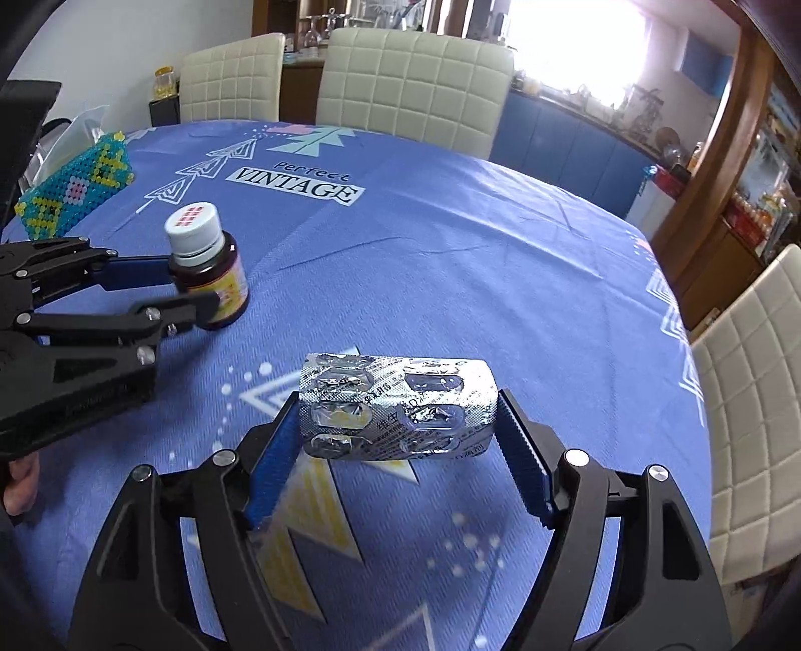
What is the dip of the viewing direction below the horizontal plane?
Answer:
51°
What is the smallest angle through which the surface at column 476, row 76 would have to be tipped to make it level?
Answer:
78°
